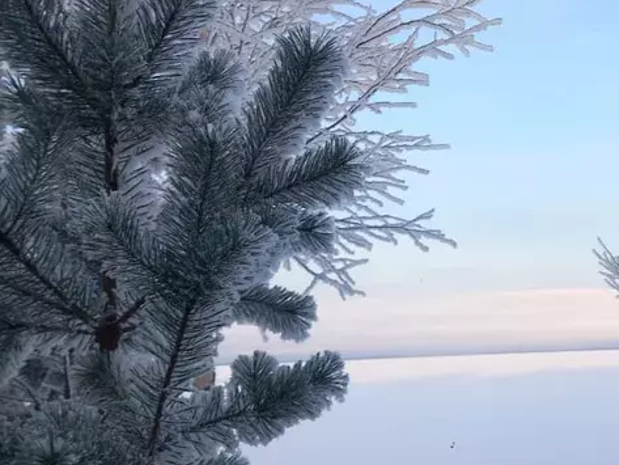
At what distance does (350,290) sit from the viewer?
17.9 ft

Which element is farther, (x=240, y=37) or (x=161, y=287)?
(x=240, y=37)

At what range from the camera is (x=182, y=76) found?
6.14 ft

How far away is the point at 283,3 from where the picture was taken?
201 inches

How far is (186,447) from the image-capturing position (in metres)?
1.73

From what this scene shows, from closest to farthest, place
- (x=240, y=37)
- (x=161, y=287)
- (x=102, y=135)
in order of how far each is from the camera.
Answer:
(x=161, y=287), (x=102, y=135), (x=240, y=37)

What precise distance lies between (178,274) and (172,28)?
0.62 metres

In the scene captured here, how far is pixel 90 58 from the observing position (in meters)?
1.79

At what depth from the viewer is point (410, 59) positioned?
4840 millimetres

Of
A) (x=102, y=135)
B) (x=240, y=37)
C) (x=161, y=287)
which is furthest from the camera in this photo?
(x=240, y=37)

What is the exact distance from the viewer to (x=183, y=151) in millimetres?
1590

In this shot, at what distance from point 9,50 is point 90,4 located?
205mm

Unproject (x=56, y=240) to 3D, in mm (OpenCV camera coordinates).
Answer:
(-549, 15, 1822)

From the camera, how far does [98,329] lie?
6.70ft

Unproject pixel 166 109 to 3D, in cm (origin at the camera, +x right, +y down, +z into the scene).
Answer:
(-32, -29, 185)

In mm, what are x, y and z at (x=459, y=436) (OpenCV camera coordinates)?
(2006, 2711, 9908)

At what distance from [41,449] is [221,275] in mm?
502

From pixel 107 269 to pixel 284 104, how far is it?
51 centimetres

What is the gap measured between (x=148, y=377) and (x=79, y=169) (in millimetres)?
575

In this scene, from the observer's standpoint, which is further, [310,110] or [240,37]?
[240,37]

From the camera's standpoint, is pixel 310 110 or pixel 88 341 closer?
pixel 310 110

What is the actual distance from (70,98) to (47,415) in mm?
720

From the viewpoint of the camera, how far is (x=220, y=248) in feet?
4.67
